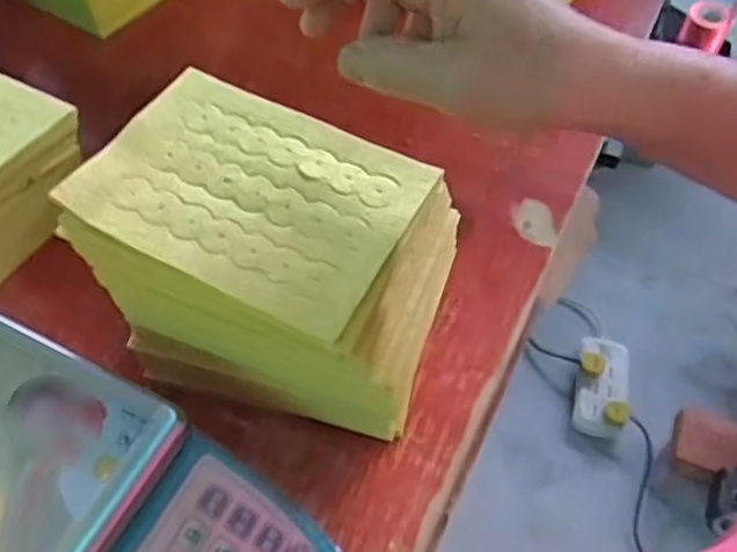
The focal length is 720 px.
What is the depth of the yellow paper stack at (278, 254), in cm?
41.1
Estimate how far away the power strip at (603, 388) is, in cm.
145.2
